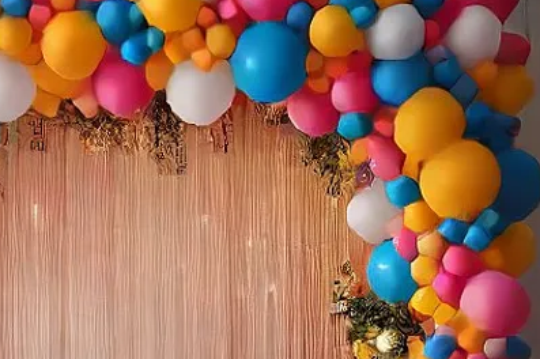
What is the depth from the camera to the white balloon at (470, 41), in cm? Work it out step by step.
Edges: (472, 5), (472, 68)
True size across the line of sight: about 21.0 cm
Size in the image = 68 - 5 = 63 px
Focal length: about 1300 px
Depth = focal length * true size / size in the image = 1300 * 21.0 / 63 = 433.3 cm
